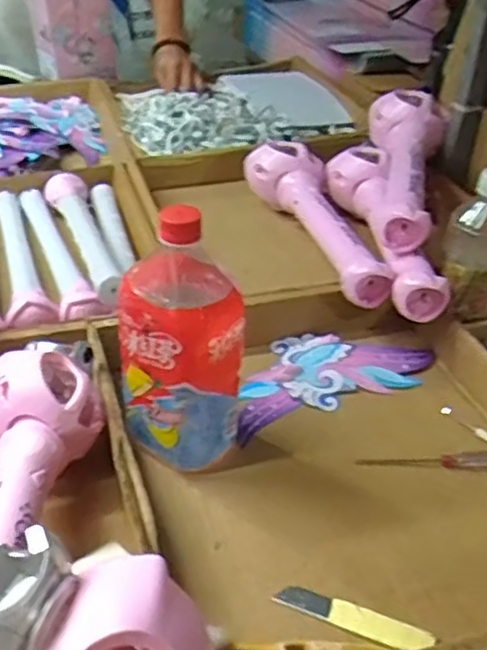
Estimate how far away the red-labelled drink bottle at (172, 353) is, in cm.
53.7
